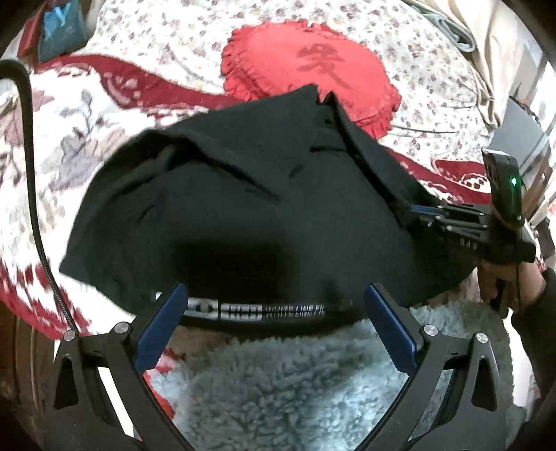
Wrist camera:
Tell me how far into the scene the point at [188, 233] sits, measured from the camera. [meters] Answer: 0.153
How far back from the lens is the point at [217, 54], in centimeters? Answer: 39.1
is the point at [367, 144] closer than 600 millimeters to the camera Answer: Yep
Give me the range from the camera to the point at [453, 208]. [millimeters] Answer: 208
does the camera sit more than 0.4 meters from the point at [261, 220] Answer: Nope
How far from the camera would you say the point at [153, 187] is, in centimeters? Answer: 15.6
